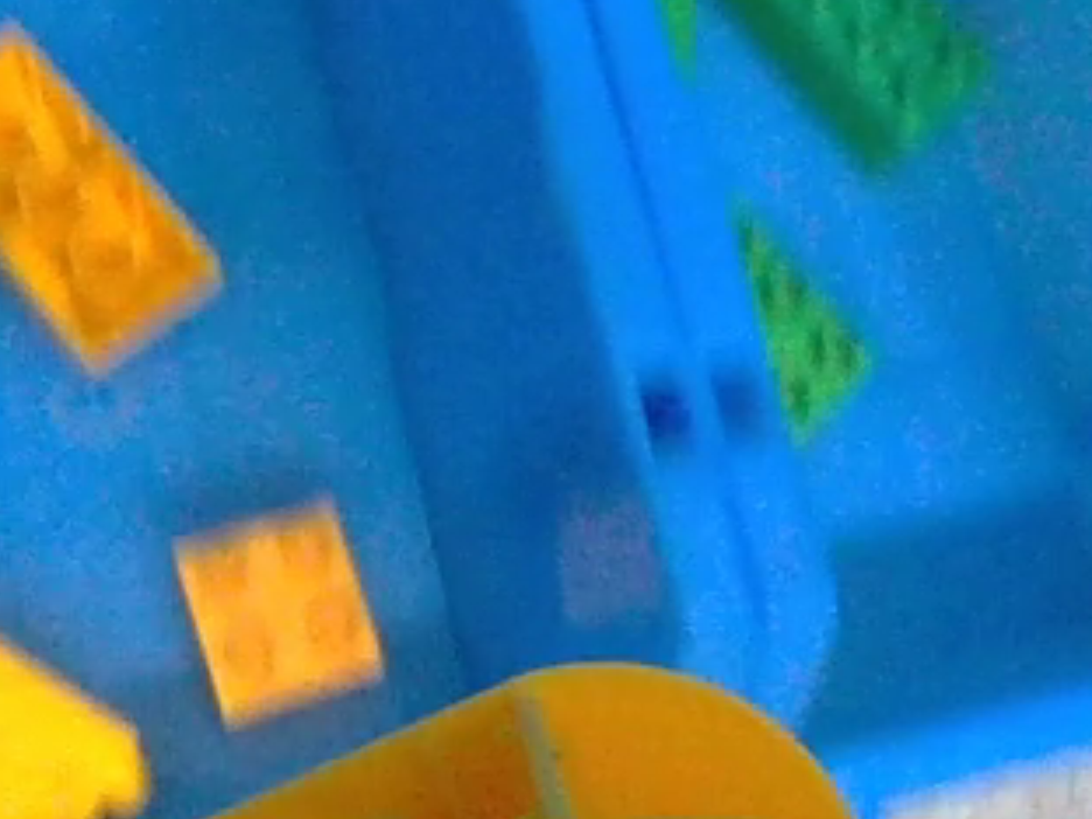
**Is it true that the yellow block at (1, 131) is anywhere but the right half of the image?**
yes

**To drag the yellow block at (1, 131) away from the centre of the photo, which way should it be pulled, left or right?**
left

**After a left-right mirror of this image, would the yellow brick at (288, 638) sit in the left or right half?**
right

